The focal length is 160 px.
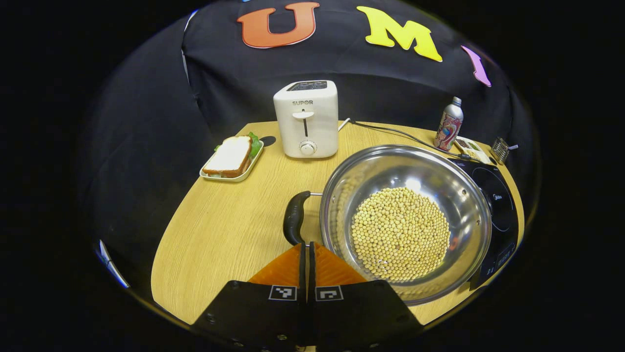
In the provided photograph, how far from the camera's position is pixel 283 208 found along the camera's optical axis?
0.806 ft

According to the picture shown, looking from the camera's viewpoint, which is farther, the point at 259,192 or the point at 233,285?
the point at 259,192

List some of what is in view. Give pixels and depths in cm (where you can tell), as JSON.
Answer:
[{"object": "black handle", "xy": [295, 218], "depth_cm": 15.9}, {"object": "small snack dish", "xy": [470, 148]}, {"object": "induction cooktop", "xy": [497, 205]}, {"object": "wooden table", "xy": [214, 230], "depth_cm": 21.5}]

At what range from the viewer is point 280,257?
112mm

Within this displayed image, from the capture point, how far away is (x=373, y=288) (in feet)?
0.197

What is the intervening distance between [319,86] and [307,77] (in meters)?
0.229

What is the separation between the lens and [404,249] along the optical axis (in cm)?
17.2

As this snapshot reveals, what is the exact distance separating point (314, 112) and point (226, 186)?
23.5cm

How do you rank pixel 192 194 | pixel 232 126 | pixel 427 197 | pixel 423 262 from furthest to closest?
pixel 232 126 → pixel 192 194 → pixel 427 197 → pixel 423 262

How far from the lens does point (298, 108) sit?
0.797ft

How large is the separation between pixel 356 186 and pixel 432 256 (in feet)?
0.595

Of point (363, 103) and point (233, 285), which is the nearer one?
point (233, 285)

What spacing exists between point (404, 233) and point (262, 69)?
644 millimetres

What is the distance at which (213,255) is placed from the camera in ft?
0.590

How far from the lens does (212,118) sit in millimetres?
523

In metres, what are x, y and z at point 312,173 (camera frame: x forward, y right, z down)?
(0.303, 0.000, -0.007)

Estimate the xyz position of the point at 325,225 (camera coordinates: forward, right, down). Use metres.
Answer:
(0.160, 0.014, 0.060)

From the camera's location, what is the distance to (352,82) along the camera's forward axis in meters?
0.442
